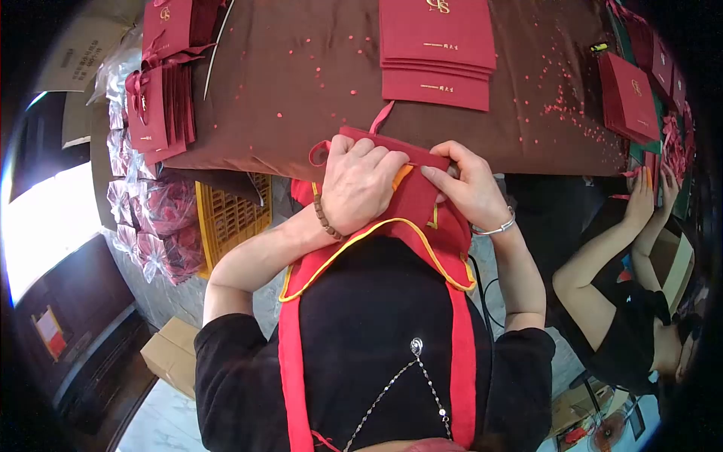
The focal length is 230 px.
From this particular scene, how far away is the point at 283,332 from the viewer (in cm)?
18.0

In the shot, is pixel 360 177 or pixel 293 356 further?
pixel 360 177

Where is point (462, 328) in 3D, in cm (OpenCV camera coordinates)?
(8.5, 8.4, 16.9)

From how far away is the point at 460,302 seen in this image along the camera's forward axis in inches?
7.37

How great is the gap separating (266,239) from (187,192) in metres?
0.35

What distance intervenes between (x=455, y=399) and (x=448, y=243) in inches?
8.98

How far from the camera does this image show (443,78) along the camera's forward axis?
0.749 ft

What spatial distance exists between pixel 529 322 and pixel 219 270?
0.42m

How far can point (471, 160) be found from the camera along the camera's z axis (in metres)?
0.22

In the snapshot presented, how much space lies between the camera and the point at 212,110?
26.7cm

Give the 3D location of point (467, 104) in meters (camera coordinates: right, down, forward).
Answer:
(0.133, -0.158, 0.240)

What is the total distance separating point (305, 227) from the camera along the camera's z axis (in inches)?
9.72

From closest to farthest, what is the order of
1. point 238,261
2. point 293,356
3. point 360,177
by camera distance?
point 293,356
point 360,177
point 238,261

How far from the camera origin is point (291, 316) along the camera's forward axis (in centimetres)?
19.0

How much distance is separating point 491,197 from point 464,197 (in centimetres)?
3.1

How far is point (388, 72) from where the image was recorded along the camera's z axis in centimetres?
23.3

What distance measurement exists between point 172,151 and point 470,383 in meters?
0.48

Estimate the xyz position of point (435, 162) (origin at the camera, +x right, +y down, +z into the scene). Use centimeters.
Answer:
(8.7, -7.9, 25.5)

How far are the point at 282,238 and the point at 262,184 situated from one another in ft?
2.14

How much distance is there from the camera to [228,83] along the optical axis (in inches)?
9.86

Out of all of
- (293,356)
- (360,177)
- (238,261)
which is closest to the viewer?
(293,356)
